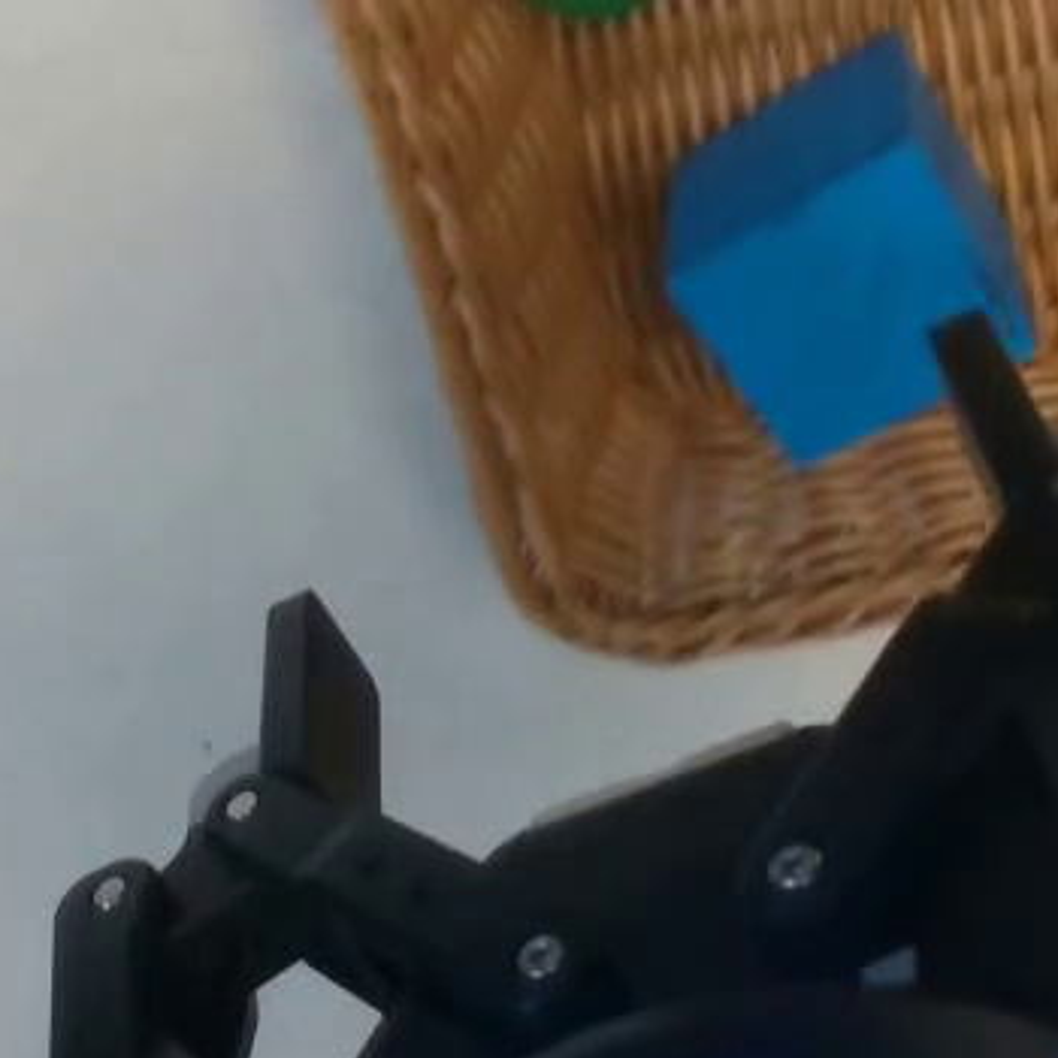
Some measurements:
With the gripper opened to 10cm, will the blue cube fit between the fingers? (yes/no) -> Yes
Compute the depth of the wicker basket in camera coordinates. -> 35.4cm
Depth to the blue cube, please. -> 32.6cm
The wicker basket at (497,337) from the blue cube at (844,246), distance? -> 6.7cm
